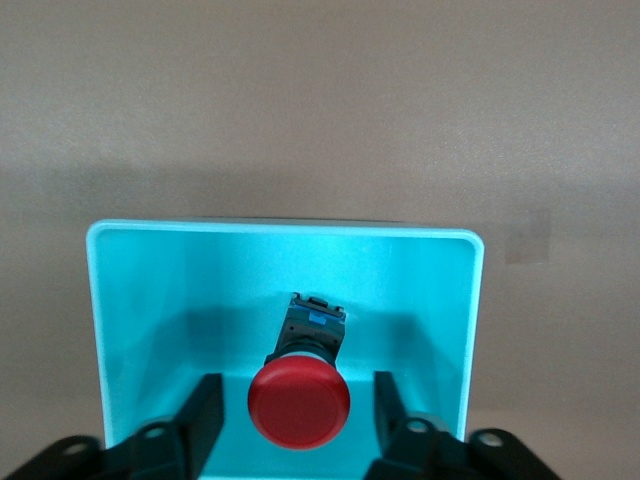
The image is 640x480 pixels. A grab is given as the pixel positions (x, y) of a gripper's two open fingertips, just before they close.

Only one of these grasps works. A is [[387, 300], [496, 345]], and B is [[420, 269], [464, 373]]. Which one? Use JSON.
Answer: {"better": "A", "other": "slips"}

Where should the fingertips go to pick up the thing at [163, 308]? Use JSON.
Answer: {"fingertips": [[295, 189], [295, 247]]}

